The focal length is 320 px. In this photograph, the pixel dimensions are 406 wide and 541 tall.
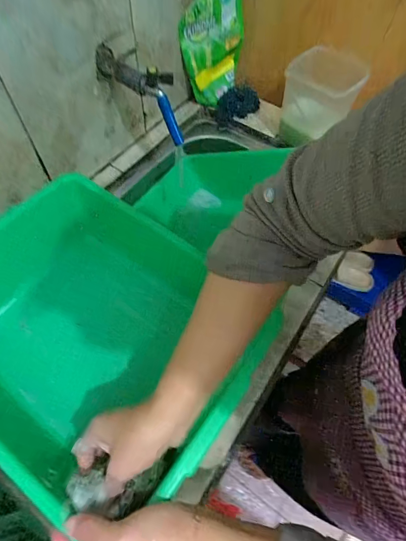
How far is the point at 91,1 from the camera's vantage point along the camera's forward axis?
483mm

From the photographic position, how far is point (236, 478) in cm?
110.7

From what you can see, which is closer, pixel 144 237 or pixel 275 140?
pixel 144 237

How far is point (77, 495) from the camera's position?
296 millimetres

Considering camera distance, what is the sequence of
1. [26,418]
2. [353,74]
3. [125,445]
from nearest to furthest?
[125,445], [26,418], [353,74]

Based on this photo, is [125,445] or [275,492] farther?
[275,492]

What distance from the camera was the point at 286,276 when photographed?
0.914 feet

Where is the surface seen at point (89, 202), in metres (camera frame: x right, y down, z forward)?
(-0.178, -0.108, 0.508)

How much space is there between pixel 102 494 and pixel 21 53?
534mm

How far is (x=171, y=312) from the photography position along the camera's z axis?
1.692 ft

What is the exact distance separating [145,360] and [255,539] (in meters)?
0.261

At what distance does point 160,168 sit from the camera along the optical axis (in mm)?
776

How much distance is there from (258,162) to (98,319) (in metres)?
0.492

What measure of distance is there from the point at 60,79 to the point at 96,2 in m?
0.128

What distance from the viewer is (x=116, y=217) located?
1.716 ft

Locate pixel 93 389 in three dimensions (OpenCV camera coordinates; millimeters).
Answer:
(-154, 168, 454)

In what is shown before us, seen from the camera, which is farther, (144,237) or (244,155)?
(244,155)

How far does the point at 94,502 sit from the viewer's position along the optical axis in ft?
0.971

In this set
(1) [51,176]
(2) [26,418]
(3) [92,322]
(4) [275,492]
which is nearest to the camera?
(2) [26,418]

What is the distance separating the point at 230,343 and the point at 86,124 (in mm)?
503

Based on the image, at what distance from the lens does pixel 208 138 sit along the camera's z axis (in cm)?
81.3

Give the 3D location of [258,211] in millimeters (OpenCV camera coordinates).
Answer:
(47, -50, 276)

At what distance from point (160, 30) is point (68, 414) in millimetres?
719
